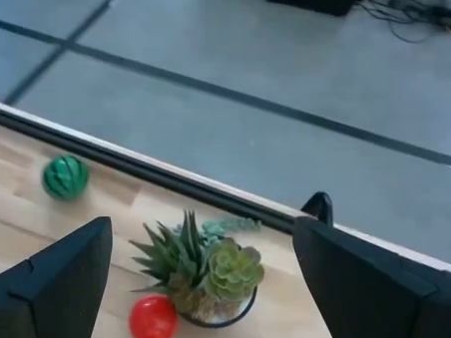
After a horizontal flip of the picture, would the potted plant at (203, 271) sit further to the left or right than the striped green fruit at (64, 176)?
Left.
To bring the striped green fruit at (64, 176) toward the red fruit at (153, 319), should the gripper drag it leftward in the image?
No.
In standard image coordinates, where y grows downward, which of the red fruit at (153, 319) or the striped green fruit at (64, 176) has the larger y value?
The red fruit.
